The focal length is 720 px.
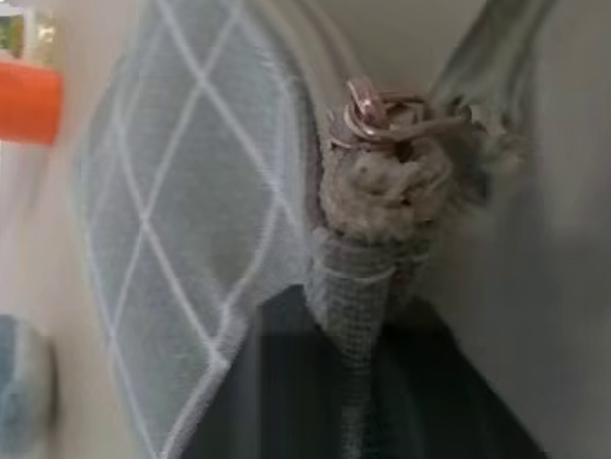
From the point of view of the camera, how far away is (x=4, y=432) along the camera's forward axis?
0.367m

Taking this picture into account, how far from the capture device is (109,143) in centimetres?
21.6

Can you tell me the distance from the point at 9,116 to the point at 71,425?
20.4 centimetres

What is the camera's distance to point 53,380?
39.5 cm

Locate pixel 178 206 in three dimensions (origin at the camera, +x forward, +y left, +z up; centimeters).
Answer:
(16.4, 3.0, 0.5)

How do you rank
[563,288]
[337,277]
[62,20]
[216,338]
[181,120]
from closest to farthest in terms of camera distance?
[337,277] < [563,288] < [216,338] < [181,120] < [62,20]

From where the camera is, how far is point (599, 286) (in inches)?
3.81

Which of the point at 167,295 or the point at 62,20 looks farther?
the point at 62,20

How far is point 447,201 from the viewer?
80 mm

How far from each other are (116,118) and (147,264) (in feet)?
0.209

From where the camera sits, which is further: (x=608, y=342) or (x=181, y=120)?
(x=181, y=120)

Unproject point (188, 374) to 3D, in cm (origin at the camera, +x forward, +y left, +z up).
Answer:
(14.4, 2.4, -3.0)

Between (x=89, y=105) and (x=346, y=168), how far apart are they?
33.8 cm

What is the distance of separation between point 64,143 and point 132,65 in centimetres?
24.4

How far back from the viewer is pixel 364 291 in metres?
0.077

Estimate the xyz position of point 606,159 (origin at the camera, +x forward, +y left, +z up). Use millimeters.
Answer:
(97, -40, 9)

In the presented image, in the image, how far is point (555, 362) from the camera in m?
0.100

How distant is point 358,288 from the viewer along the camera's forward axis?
0.077m

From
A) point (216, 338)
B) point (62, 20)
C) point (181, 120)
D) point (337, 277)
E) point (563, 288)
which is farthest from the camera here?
point (62, 20)

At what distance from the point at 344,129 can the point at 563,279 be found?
0.135 ft

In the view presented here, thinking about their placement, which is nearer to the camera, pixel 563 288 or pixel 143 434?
pixel 563 288

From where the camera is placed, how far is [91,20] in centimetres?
39.3

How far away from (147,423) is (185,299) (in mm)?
31
